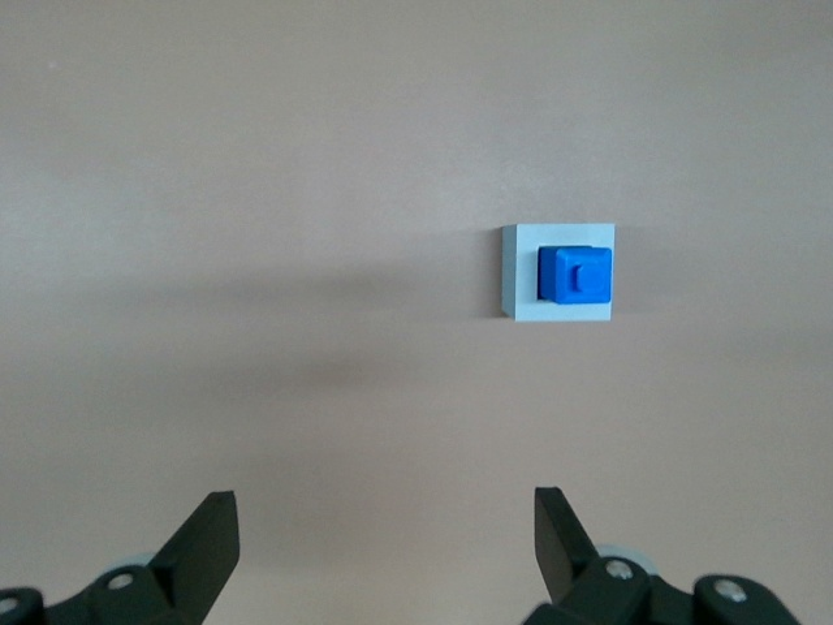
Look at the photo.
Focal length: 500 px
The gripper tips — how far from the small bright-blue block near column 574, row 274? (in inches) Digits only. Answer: 11.6
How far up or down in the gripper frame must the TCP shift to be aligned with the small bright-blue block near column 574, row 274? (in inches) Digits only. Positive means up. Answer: 2.1
